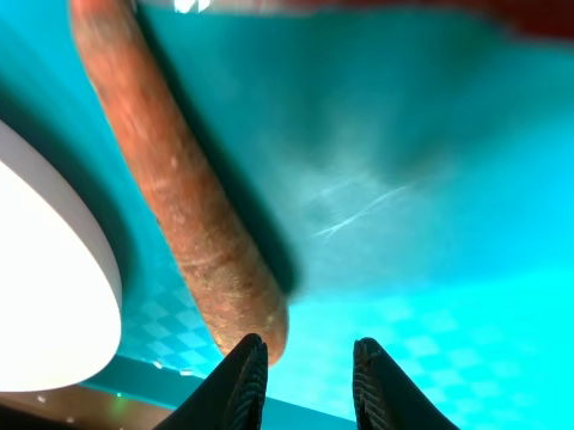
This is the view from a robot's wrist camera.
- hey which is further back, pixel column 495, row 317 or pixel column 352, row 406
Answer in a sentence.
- It's pixel column 352, row 406.
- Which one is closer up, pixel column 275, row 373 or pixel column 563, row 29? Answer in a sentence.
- Pixel column 563, row 29 is in front.
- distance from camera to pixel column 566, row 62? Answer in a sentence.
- Pixel column 566, row 62 sits about 81 millimeters away.
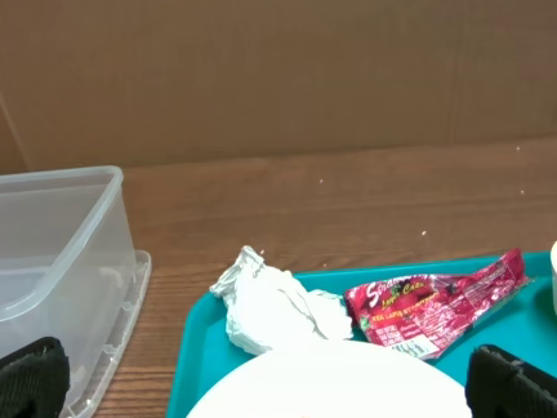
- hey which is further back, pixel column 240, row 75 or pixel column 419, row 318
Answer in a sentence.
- It's pixel column 240, row 75.
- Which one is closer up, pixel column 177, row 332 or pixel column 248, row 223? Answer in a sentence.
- Pixel column 177, row 332 is in front.
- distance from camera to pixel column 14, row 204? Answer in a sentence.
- Pixel column 14, row 204 sits about 378 millimeters away.
